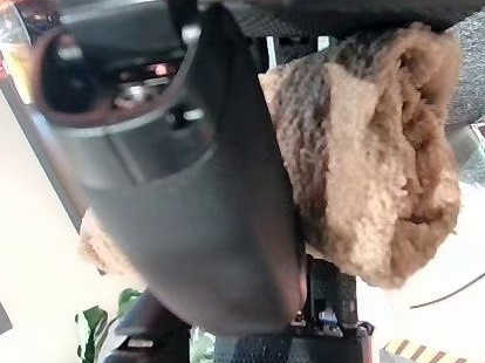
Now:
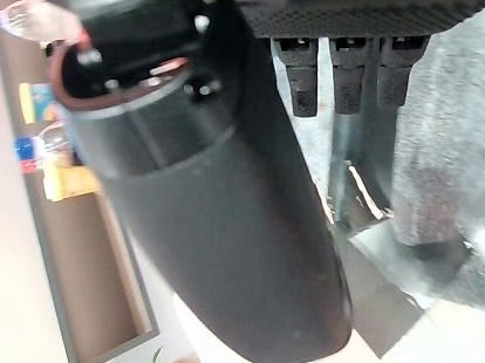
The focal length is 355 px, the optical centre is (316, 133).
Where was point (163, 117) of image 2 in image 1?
on the gripper
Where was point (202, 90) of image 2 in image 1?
on the gripper
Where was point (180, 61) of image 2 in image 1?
moved
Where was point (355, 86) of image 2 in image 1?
moved
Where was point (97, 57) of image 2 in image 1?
on the gripper
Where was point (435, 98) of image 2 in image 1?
out of view
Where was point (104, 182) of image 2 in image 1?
on the gripper
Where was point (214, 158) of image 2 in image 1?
on the gripper
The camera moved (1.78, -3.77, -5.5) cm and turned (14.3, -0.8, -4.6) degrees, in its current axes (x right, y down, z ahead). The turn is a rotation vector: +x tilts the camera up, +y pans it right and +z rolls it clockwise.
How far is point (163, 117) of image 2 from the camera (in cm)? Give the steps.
Match in image 1: it moves with the camera, so can't triangulate
Depth by eye ≈ 6.0 cm
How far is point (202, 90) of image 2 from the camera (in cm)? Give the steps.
Match in image 1: it moves with the camera, so can't triangulate
Depth by eye ≈ 6.1 cm
